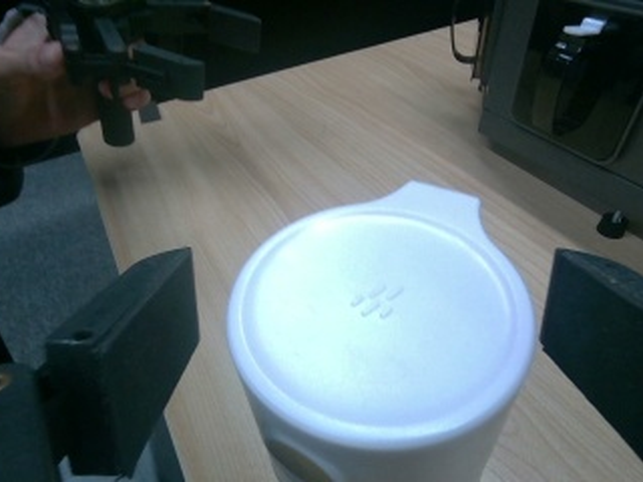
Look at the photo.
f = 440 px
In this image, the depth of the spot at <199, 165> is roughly 39.7 cm.
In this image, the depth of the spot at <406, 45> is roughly 61.8 cm.
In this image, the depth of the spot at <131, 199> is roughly 36.2 cm.
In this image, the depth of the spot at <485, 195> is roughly 32.2 cm.
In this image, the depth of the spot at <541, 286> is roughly 24.9 cm.
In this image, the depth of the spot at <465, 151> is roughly 37.6 cm.
